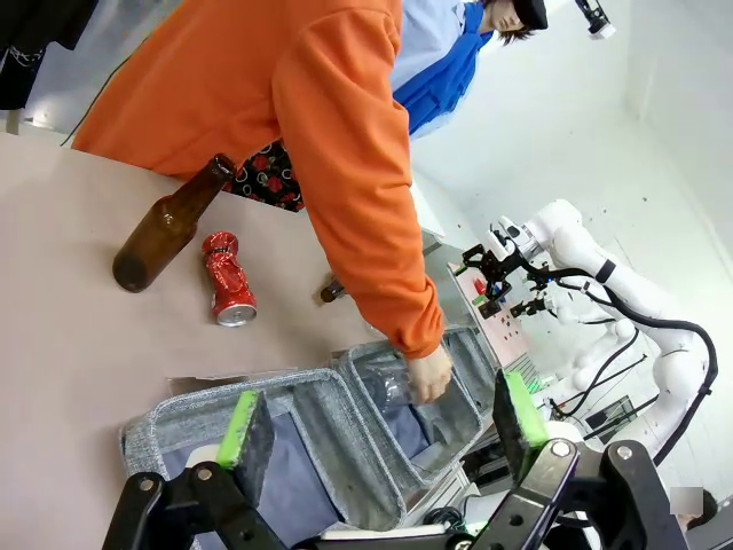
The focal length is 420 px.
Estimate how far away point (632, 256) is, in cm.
304.3
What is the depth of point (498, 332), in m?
2.241
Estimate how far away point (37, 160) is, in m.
0.370
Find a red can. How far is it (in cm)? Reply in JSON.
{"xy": [226, 280], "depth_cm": 50.5}
